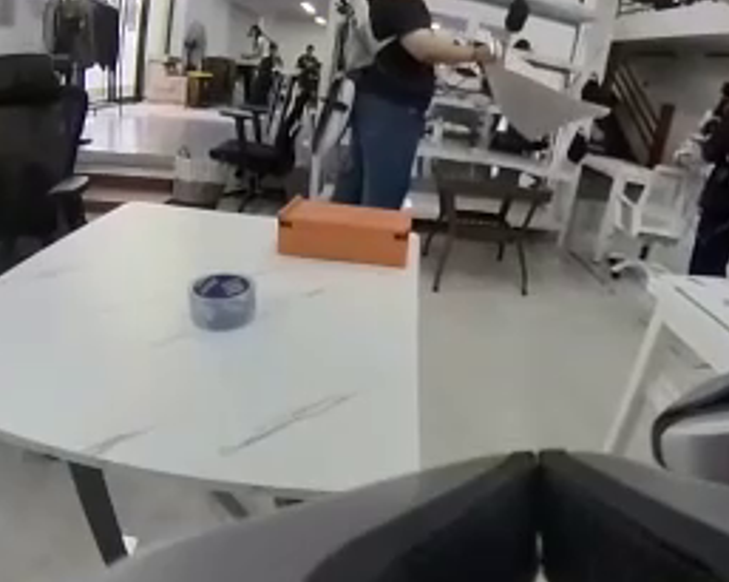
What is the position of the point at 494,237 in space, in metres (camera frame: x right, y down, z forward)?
(0.736, -0.309, 2.370)

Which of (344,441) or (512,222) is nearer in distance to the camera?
(344,441)

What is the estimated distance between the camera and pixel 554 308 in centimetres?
223.6

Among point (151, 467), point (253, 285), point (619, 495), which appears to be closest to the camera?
point (619, 495)

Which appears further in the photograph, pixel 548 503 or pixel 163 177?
pixel 163 177

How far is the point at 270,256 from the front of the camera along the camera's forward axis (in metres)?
0.83

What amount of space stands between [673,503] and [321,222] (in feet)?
2.54

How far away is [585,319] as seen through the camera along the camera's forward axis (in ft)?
6.96

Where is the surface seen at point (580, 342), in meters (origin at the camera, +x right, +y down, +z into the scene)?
(1.038, 0.273, 1.918)

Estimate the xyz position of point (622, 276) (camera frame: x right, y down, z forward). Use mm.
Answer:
(1823, -79, 2678)

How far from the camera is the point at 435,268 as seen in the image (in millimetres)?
2583

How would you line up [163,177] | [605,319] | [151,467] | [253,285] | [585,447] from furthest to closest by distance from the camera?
[163,177], [605,319], [585,447], [253,285], [151,467]

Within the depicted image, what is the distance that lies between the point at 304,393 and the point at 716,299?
2.522 ft

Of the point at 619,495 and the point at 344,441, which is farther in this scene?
the point at 344,441

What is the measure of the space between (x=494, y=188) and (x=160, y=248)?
163.0 centimetres

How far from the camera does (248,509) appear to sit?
112.5 cm

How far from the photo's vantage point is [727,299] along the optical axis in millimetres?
653

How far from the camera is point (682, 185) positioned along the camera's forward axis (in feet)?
7.07

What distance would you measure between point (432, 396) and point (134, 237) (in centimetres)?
111.7

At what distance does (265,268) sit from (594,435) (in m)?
1.28

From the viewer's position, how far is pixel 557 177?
2939 mm

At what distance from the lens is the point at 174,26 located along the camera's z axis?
6.23 metres

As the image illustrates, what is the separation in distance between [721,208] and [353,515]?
2.73 metres
